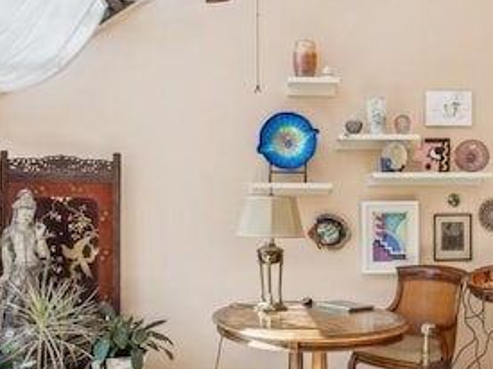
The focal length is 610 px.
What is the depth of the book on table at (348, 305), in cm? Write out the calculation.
Edges: (315, 302), (373, 310)
Real span: about 37.0 cm
Apparent span = sqrt((373 - 315)^2 + (310 - 302)^2) = 59 px
Distance from the camera = focal length * real span / apparent span = 610 * 37.0 / 59 = 382.5 cm
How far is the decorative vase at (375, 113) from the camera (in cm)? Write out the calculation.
Edges: (375, 96), (375, 135)
Real span: about 29.5 cm
Apparent span = 135 - 96 = 39 px
Distance from the camera = focal length * real span / apparent span = 610 * 29.5 / 39 = 461.4 cm
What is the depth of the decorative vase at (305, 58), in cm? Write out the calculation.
Edges: (305, 39), (305, 77)
Real span: about 29.2 cm
Apparent span = 77 - 39 = 38 px
Distance from the camera = focal length * real span / apparent span = 610 * 29.2 / 38 = 468.7 cm
